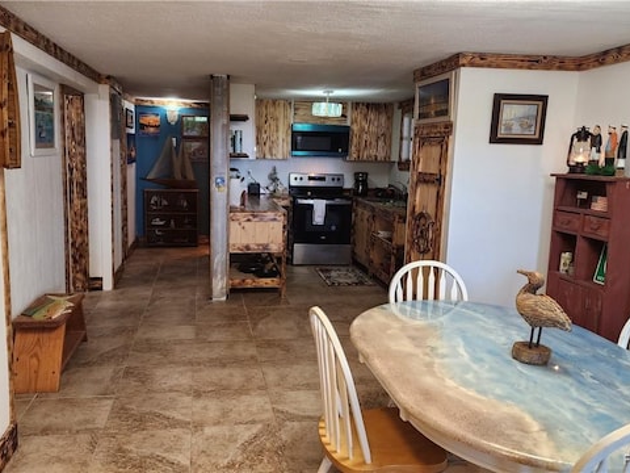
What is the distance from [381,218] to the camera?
6.05 m

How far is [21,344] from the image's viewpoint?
308cm

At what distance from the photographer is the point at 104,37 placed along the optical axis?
127 inches

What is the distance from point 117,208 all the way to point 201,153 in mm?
2267

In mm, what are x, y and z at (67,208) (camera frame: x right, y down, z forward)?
(-2240, -255, 4628)

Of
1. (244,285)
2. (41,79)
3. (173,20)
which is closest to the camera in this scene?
(173,20)

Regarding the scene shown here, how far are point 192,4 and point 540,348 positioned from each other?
2146mm

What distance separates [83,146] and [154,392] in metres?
2.84

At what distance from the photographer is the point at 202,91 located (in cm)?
638

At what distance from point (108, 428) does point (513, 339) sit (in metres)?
2.06

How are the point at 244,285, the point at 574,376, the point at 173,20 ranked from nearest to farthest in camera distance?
the point at 574,376
the point at 173,20
the point at 244,285

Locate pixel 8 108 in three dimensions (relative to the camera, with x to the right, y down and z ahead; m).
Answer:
(-1.31, -0.55, 2.17)

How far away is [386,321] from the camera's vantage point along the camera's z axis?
2401 millimetres

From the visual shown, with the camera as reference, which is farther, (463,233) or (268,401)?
(463,233)

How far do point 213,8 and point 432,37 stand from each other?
1351 mm

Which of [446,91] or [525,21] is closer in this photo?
[525,21]

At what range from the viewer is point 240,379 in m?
3.39

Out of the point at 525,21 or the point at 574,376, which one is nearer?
the point at 574,376

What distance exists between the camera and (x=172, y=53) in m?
3.72

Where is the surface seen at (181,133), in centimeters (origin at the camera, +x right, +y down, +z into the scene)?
(-203, -156, 786)

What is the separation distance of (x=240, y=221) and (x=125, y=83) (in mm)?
2045

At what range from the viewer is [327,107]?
211 inches

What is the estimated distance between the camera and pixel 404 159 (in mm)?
6742
